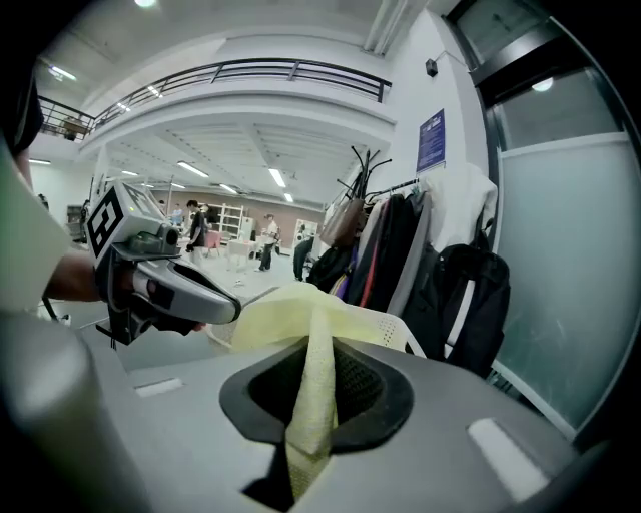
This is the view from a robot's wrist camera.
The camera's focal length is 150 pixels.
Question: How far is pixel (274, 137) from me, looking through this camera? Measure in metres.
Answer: 2.126 m or so.

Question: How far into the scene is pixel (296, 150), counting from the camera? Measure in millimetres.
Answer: Maybe 2499 mm.

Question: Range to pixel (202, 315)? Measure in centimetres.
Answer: Roughly 11.0 cm from the viewpoint.

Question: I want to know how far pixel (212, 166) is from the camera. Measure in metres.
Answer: It's roughly 3.323 m from the lens.

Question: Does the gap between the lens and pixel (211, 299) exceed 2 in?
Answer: Yep.

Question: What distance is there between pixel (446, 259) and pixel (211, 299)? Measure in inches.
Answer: It's about 22.5 in.

